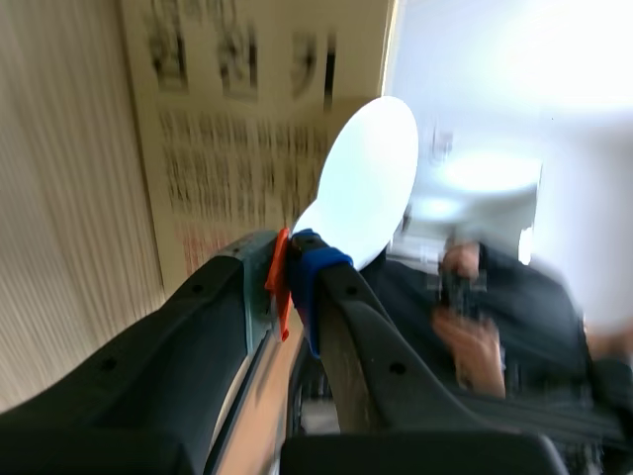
[request] Okay, the white plastic spoon at pixel (366, 183) versus the spot at (504, 358): which one's closer to the camera? Answer in a sentence.
[reply] I'd say the white plastic spoon at pixel (366, 183).
[request] Okay, the spot at (71, 129) versus the spot at (594, 453): which one's closer to the camera? Answer in a sentence.
[reply] I'd say the spot at (71, 129).
[request] Okay, the spot at (570, 274) versus the spot at (67, 276): which one's closer to the camera? Answer in a sentence.
[reply] I'd say the spot at (67, 276).
[request] Okay, the spot at (432, 67) versus the spot at (357, 89): which one's closer to the camera? Answer in a sentence.
[reply] I'd say the spot at (357, 89).
[request] Give an estimate of the distance between the spot at (594, 453) and the white plastic spoon at pixel (366, 183). Tell me briefly.
[reply] About 84.5 centimeters apart.
